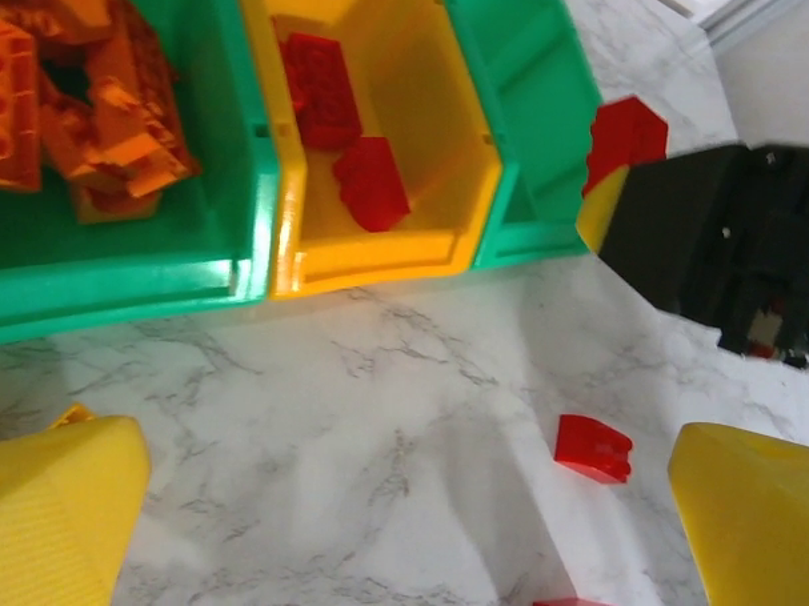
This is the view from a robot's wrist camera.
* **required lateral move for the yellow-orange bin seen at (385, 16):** left
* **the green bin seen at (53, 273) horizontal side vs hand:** left
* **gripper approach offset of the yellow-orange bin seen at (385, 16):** 282 millimeters
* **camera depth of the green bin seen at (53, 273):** 181 millimeters
